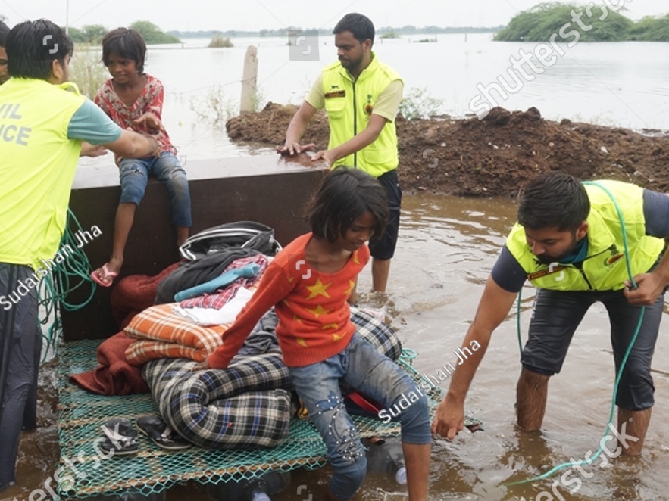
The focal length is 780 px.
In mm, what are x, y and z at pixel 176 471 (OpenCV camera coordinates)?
(-688, 966, 3339)

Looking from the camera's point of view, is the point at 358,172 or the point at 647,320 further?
the point at 647,320

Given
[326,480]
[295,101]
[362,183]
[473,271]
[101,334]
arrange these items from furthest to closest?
[295,101] → [473,271] → [101,334] → [326,480] → [362,183]

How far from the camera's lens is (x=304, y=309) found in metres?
3.33

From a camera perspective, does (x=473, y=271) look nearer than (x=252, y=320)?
No

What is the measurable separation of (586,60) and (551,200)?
90.6ft

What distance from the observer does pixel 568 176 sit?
10.7ft

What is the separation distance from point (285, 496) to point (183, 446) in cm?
54

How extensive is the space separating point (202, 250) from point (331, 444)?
194 centimetres

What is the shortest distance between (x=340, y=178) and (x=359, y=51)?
2.94 metres

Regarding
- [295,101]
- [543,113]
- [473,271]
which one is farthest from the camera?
[295,101]

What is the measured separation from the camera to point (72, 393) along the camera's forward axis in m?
4.17

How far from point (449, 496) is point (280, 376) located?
99 centimetres

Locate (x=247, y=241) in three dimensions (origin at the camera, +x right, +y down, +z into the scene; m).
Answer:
(-0.54, -0.05, 4.83)

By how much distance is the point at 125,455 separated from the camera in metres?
3.46

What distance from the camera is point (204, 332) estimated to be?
3853 millimetres

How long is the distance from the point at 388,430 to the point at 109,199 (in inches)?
92.1

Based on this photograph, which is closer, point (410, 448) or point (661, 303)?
point (410, 448)

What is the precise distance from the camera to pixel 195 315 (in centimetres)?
405

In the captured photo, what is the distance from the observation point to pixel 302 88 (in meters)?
20.5

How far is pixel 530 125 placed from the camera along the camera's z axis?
36.0ft

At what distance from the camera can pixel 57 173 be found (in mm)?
3553

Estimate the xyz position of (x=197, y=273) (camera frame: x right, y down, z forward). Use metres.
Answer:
(-0.79, 0.13, 4.51)
